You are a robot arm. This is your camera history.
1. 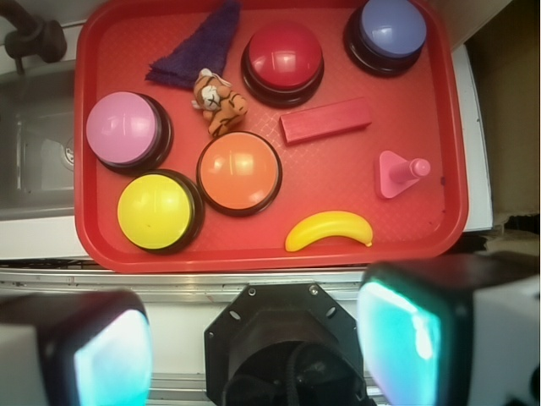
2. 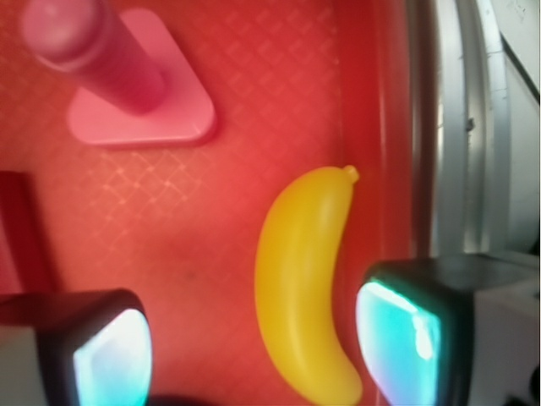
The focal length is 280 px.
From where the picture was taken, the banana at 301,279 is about 9 cm away.
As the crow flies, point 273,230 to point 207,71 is 6 cm.
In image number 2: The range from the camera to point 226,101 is 10 cm.
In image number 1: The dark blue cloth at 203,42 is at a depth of 28 cm.
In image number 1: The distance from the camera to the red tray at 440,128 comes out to 29 cm.
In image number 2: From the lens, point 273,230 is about 9 cm away.
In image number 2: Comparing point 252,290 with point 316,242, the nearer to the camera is point 316,242.
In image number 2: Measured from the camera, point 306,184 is 9 cm away.
